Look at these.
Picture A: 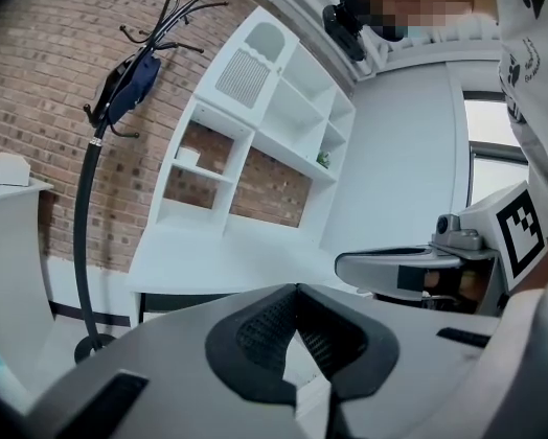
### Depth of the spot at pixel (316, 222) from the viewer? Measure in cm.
116.2cm

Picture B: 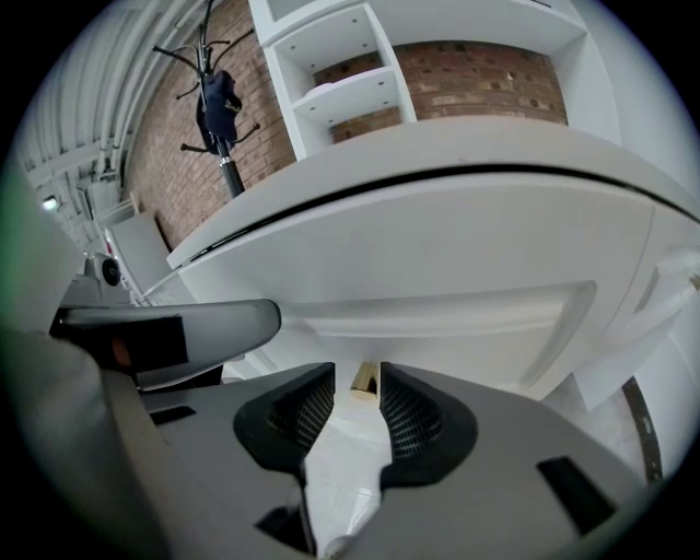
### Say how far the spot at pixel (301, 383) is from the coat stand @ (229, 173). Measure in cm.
62.5cm

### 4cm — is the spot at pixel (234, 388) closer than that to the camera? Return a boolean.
false

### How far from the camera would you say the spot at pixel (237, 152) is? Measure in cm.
63.9cm

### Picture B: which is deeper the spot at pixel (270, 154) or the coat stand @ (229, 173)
the spot at pixel (270, 154)

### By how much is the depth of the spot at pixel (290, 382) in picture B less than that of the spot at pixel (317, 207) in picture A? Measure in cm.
110.3cm

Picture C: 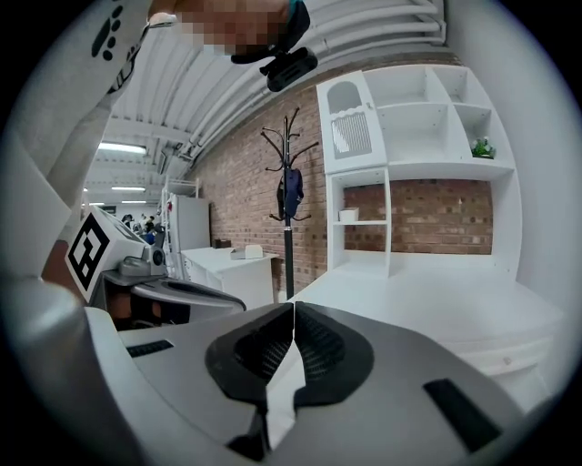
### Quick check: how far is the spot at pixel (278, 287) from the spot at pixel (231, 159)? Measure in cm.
162.0cm

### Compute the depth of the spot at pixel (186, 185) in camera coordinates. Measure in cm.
228.6cm

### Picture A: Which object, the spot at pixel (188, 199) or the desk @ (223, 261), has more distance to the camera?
the spot at pixel (188, 199)

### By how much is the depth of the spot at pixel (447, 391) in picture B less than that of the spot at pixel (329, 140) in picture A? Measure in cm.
103.2cm

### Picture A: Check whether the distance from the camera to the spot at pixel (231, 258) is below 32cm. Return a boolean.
false

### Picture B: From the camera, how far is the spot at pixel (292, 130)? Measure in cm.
31.2cm

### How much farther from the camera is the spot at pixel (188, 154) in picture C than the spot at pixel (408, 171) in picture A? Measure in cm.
95.5cm

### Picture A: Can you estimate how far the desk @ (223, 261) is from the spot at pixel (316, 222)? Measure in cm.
84.0cm

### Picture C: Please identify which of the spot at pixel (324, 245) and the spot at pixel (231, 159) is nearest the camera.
the spot at pixel (324, 245)

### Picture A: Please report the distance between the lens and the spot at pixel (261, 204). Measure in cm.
112.6cm

